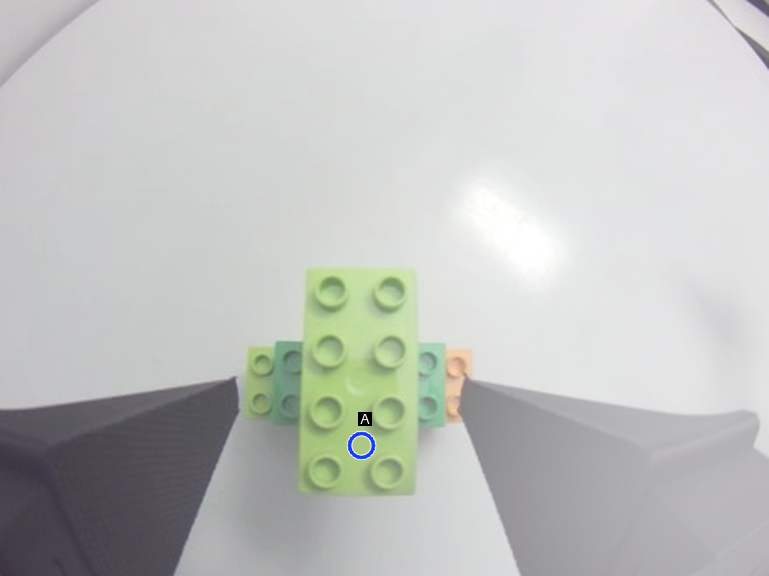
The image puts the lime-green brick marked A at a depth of 9.6 cm.
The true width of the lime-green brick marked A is 3.0 cm.
